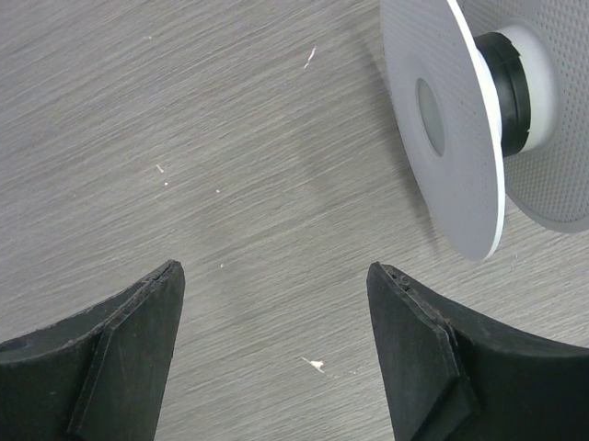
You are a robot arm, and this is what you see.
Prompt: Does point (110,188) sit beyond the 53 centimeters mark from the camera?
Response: No

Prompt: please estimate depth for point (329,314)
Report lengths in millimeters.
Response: 363 millimeters

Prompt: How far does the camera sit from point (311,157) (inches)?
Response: 15.0 inches

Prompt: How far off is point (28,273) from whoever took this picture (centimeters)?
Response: 41.4 centimeters

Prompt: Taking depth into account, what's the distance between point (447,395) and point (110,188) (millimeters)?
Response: 402 millimeters

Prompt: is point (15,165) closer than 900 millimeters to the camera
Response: Yes

